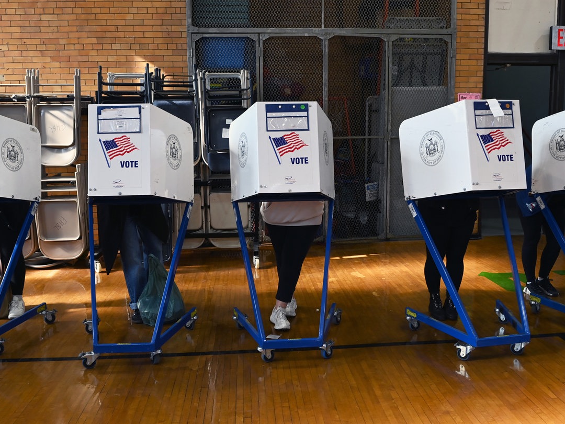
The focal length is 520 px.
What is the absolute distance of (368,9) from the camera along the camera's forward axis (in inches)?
237

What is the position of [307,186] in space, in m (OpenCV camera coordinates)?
(0.13, -0.13, 2.67)

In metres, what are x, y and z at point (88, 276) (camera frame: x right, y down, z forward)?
(-1.83, 0.60, 4.91)

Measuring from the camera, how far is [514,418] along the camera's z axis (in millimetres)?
2232

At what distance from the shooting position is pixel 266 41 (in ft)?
19.4

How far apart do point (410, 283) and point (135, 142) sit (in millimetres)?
2737

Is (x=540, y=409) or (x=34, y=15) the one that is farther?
(x=34, y=15)

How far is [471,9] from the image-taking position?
6067mm

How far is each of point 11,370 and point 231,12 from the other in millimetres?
4389

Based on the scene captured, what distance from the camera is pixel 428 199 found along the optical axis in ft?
10.0

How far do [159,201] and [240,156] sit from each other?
506mm

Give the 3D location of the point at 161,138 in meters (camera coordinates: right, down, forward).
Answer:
(-0.64, -0.39, 2.74)

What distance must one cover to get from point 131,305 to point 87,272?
1690mm

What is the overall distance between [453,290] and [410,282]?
61.9 inches

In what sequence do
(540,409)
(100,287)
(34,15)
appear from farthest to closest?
(34,15), (100,287), (540,409)

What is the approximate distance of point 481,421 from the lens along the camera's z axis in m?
2.22

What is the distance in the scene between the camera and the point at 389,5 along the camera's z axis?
6.07 meters

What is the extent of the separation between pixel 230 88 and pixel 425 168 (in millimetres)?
2838

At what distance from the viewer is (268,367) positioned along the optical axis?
2790 mm

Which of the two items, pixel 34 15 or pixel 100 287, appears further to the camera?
pixel 34 15

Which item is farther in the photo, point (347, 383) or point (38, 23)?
point (38, 23)

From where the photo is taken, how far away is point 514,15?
6174 mm

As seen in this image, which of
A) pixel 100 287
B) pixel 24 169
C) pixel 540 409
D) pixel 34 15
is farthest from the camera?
pixel 34 15
